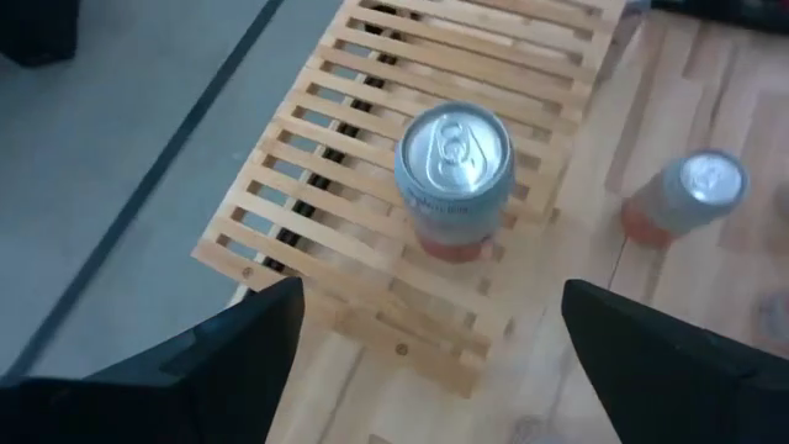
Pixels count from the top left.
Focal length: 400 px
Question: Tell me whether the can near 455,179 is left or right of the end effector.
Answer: Right

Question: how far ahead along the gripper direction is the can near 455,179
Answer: 3.7 inches

